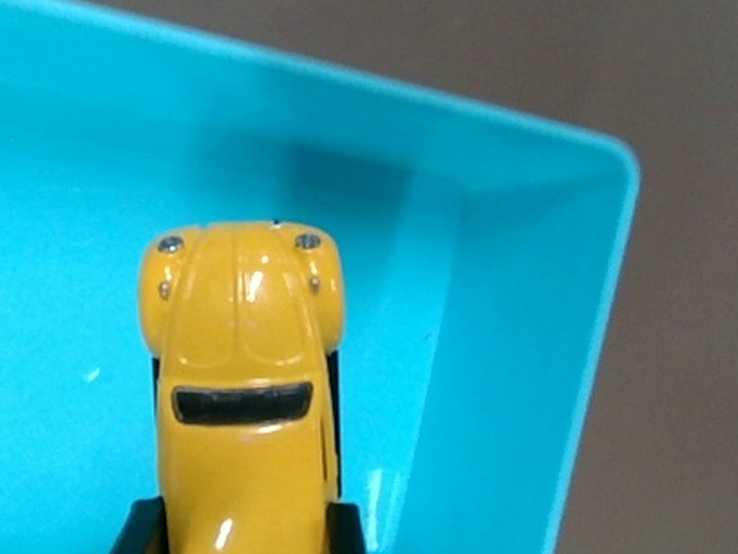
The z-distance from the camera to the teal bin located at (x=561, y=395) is 25 cm.
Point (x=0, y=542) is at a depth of 28 cm.
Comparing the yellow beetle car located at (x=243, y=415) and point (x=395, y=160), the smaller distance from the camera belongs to the yellow beetle car located at (x=243, y=415).
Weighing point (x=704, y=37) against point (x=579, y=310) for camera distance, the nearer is point (x=579, y=310).
